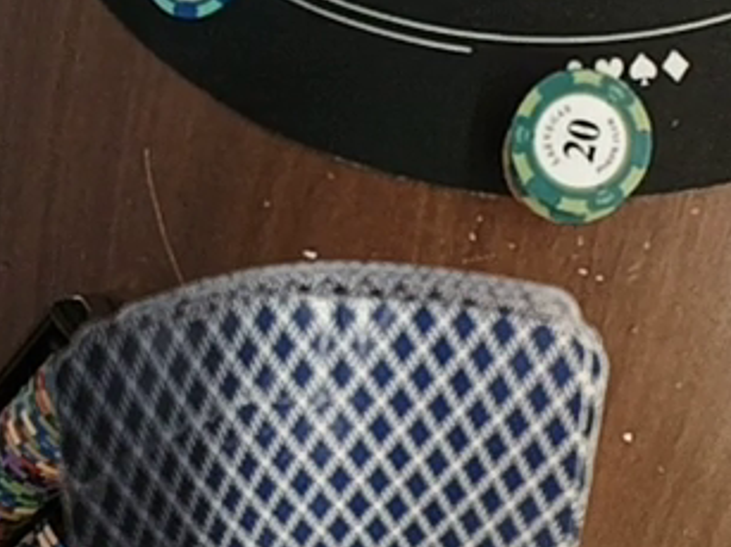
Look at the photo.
1. Assess if point (505,231) is at a larger distance from the camera than point (191,514). Return a boolean.
true
2. Let me check the distance from point (503,448) to point (122,298). (in m)
They're about 0.258 m apart.
3. distance camera point (551,160)
(in m)
Looks like 0.218 m.
